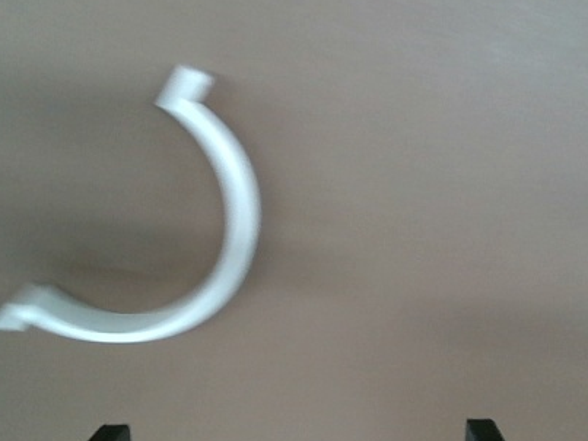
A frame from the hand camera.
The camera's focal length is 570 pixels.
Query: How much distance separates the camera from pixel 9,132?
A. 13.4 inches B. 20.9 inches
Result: A.
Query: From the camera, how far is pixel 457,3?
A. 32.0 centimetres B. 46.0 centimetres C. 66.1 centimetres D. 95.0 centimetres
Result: A.
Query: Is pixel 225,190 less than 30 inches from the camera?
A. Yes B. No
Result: A.
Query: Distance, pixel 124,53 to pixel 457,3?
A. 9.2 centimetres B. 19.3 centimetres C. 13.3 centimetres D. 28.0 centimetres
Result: B.
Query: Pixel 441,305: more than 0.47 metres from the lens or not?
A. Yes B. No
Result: B.
